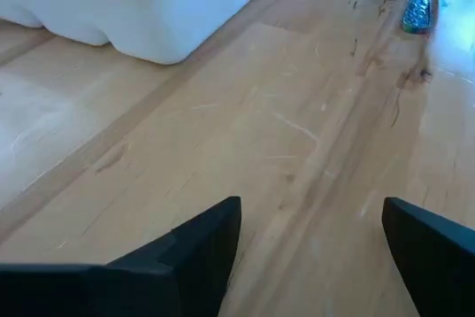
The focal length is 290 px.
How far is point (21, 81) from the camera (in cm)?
17.0
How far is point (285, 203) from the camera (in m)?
0.121
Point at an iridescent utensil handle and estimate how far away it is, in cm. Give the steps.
Position in the image: (417, 20)
Edge pixels: (403, 16), (430, 16)
Size in pixels = 430 - 403 = 27 px
True size ~ 2.0 cm
Distance = focal length * true size / size in pixels = 290 * 2.0 / 27 = 21.5 cm
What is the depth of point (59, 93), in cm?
16.4
